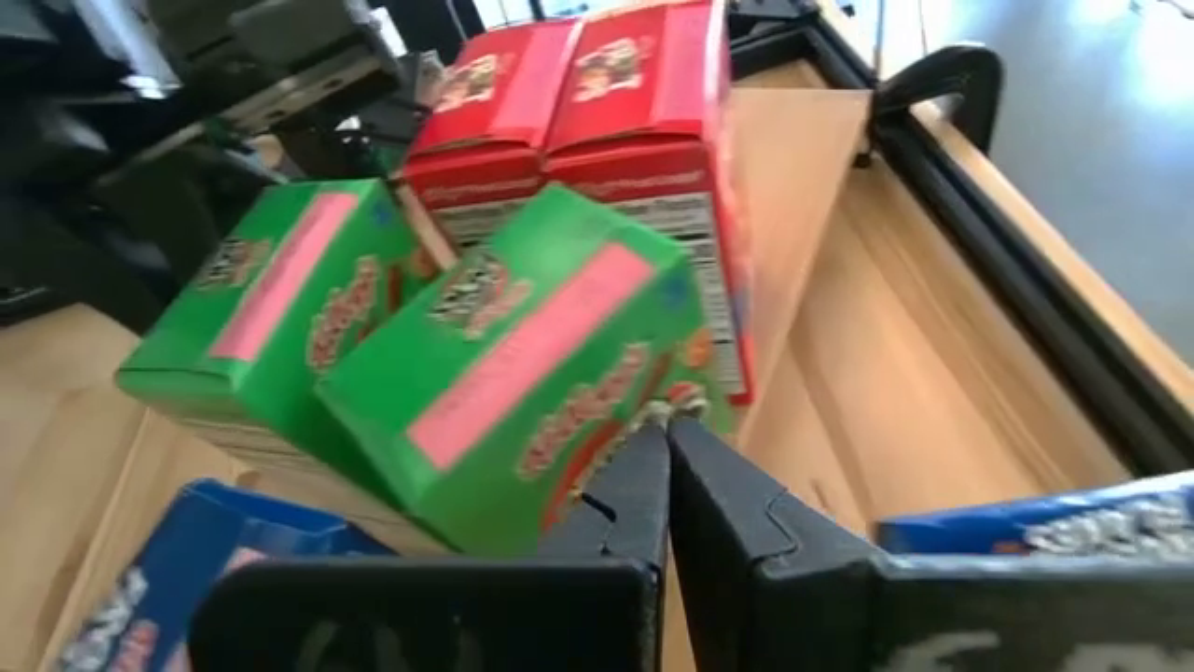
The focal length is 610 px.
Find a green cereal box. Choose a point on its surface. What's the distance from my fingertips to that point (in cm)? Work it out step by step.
Where the fingertips would meet: pixel (666, 440), depth ≈ 10.9 cm
Green cereal box: pixel (549, 348), depth ≈ 11.3 cm
Ahead = object depth - fingertip depth = 11.3 - 10.9 = 0.4 cm
Right of the fingertips ≈ -2.1 cm
Down from the fingertips ≈ -1.7 cm
Total distance = √(ahead² + right² + down²) = √(0.4² + (-2.1)² + (-1.7)²) = 2.7 cm
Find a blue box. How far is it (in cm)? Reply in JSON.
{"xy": [226, 529], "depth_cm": 10.2}
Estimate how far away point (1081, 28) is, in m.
1.70
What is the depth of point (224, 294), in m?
0.15
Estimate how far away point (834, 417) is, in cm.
26.8
